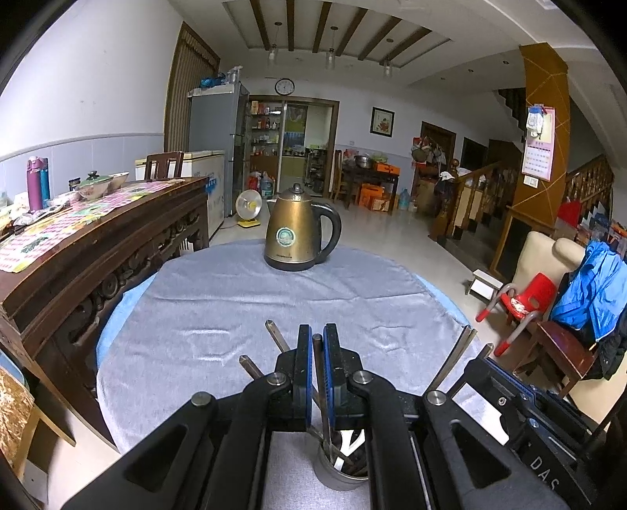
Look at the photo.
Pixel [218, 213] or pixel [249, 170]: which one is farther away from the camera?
Pixel [249, 170] lies farther out.
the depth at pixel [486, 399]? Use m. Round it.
That's 0.1m.
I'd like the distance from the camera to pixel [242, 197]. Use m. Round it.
Approximately 2.6m.
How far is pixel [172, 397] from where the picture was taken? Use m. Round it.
The depth is 0.3m.
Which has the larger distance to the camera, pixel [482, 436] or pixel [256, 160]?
It's pixel [256, 160].
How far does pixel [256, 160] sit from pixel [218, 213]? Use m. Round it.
approx 2.3m
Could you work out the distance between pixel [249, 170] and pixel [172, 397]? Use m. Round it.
I get 4.1m.
